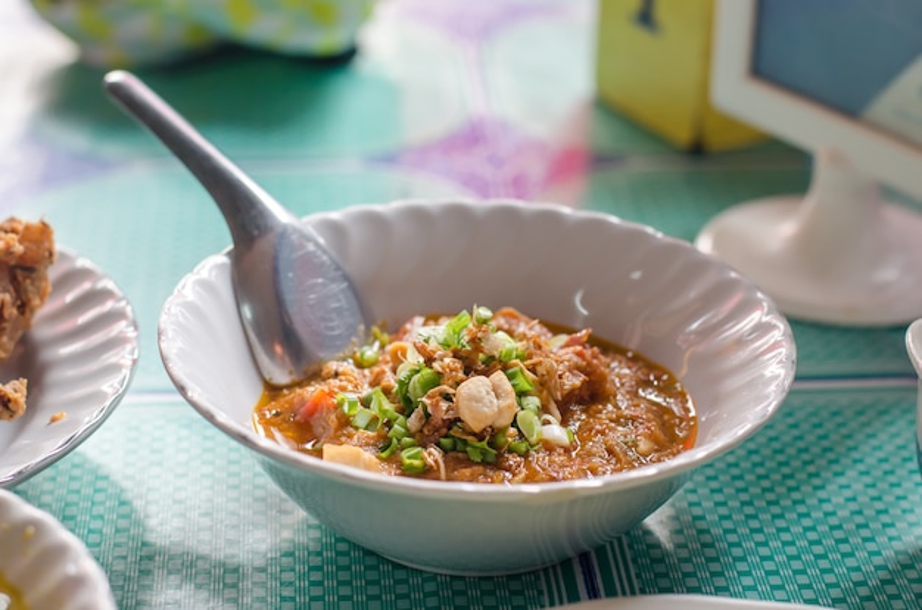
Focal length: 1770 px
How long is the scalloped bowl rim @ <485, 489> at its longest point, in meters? Somewhere around 0.143 meters.
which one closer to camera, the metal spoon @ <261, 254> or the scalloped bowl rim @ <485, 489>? The scalloped bowl rim is the nearer one.
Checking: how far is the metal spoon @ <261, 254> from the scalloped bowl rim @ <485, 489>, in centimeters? Close to 13.5 centimeters.
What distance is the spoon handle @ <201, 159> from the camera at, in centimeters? 53.1 centimeters.
